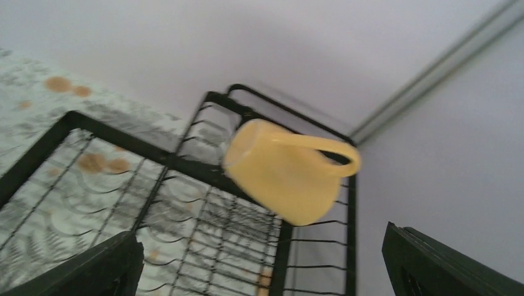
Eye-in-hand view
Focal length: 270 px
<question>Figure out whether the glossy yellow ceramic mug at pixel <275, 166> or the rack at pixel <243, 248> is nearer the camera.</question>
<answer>the glossy yellow ceramic mug</answer>
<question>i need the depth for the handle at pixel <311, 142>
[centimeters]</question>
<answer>23.4 centimeters</answer>
